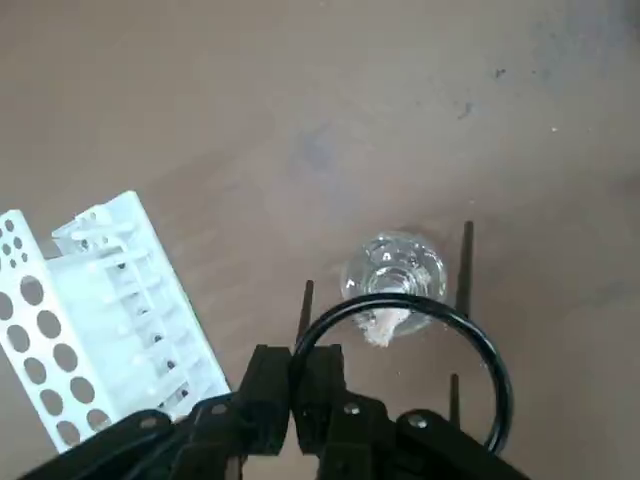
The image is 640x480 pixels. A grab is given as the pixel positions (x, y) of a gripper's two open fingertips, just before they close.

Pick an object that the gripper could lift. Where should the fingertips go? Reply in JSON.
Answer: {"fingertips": [[445, 255], [484, 263]]}

